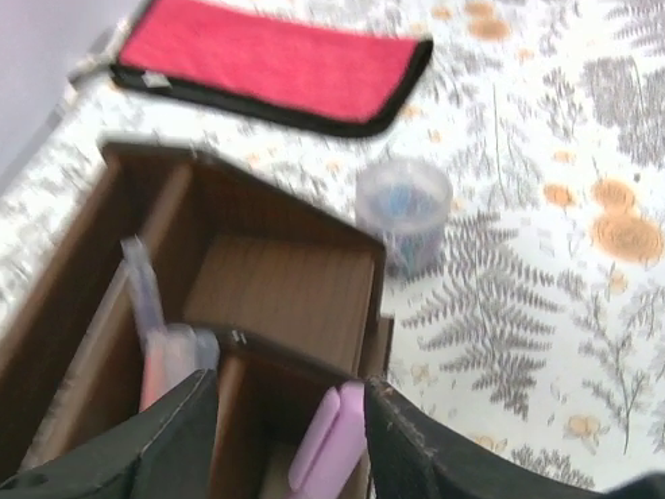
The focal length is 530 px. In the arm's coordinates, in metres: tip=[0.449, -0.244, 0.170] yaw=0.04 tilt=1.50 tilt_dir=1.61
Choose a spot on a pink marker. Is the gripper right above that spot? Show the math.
Pink marker: at (331, 452)
Spot straight below the gripper: (302, 460)
Offset right in the picture ≈ 0.011 m
Offset up in the picture ≈ 0.000 m
Picture right, in the arm's axes = (cos(yaw), sin(yaw)) = (cos(0.04), sin(0.04)) = (0.999, 0.040)
Picture up, in the arm's axes = (-sin(yaw), cos(yaw)) = (-0.040, 0.999)
Move = offset right * picture right + offset up * picture up = 0.011 * (0.999, 0.040) + 0.000 * (-0.040, 0.999) = (0.011, 0.000) m
Target = tip + move = (0.449, -0.244) + (0.011, 0.000) = (0.460, -0.244) m
Distance to move = sqrt(0.011^2 + 0.000^2) = 0.011 m
Lined up (within 0.02 m)? 0.011 < 0.02, so yes
